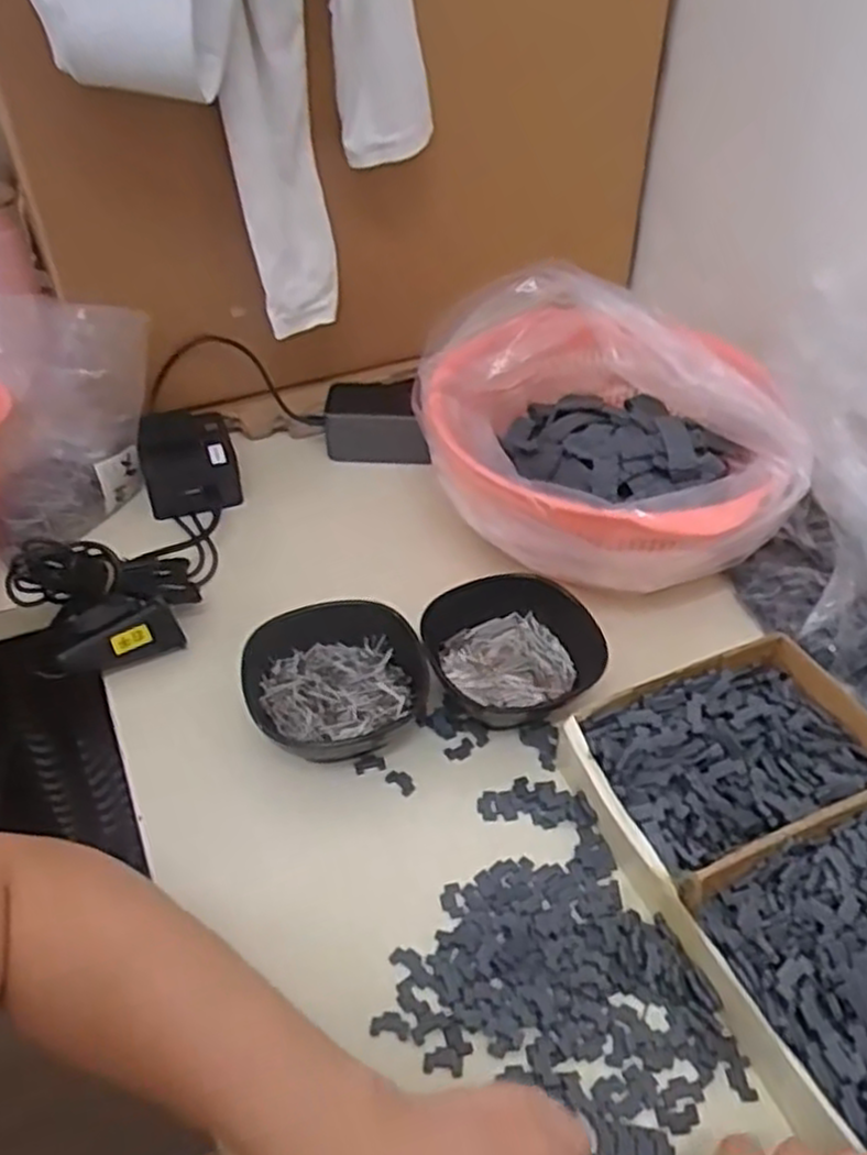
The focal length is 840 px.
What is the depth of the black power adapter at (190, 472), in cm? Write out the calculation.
Opposite edges: (181, 410), (181, 518)
Physical size ~ 8.7 cm
Apparent size = 518 - 410 = 108 px
Distance from the camera = focal length * physical size / apparent size = 840 * 8.7 / 108 = 67.7 cm
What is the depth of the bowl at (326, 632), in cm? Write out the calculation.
Opposite edges: (240, 678), (430, 678)
Physical size ~ 11.9 cm
Apparent size = 430 - 240 = 190 px
Distance from the camera = focal length * physical size / apparent size = 840 * 11.9 / 190 = 52.6 cm
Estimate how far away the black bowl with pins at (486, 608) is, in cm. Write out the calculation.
Opposite edges: (444, 691), (589, 611)
Physical size ~ 10.7 cm
Apparent size = sqrt((589 - 444)**2 + (691 - 611)**2) = 166 px
Distance from the camera = focal length * physical size / apparent size = 840 * 10.7 / 166 = 54.1 cm
